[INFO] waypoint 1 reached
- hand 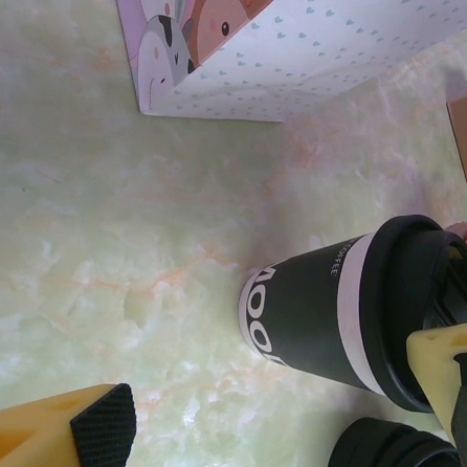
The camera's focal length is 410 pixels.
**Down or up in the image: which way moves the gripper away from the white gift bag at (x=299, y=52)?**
down

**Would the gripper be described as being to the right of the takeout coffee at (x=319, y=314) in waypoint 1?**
no

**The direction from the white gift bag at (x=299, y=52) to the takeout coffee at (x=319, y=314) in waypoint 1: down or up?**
down

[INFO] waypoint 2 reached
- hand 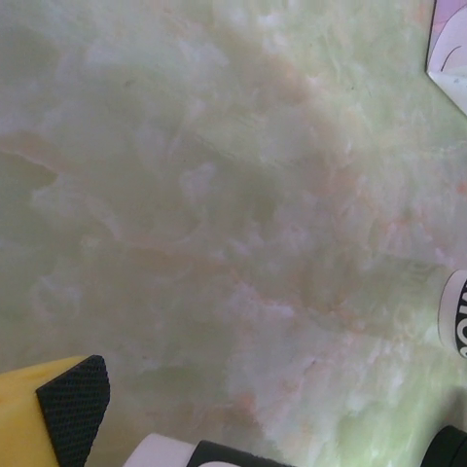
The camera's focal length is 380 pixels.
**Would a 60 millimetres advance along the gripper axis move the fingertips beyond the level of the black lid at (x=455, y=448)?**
no

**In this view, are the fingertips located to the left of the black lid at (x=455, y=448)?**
yes

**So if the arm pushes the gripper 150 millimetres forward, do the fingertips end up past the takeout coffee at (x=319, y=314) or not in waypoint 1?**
yes

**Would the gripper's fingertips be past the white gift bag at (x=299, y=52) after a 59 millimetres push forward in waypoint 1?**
no

